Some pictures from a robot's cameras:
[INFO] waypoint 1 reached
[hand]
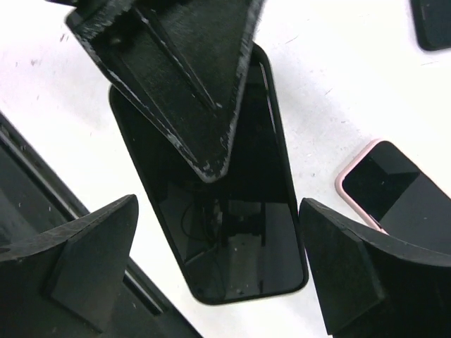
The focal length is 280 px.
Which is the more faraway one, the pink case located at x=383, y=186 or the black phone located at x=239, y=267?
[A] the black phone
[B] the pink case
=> [B]
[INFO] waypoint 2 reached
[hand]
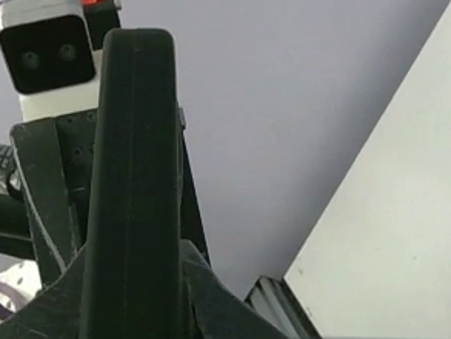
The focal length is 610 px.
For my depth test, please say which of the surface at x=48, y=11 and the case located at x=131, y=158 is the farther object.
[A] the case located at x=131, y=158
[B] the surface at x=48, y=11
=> [B]
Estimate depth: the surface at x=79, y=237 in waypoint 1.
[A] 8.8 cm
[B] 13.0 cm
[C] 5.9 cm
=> [A]
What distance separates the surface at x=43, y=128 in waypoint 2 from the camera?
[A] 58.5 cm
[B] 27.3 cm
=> [B]
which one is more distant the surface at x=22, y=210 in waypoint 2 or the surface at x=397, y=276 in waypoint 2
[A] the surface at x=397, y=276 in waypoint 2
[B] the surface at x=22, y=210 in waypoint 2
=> [A]
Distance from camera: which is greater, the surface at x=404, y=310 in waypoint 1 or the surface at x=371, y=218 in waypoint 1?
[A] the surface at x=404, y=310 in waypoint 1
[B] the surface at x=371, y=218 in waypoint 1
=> [B]
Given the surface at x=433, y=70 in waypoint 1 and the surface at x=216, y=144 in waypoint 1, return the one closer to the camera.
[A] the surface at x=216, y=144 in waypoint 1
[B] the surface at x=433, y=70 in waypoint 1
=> [A]
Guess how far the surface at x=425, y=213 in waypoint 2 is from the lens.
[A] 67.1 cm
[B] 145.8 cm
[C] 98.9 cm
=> [A]
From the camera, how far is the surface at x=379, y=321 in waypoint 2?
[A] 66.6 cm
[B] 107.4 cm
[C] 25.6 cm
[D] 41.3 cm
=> [A]
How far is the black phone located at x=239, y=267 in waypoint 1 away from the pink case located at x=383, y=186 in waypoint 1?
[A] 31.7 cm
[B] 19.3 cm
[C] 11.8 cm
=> [B]
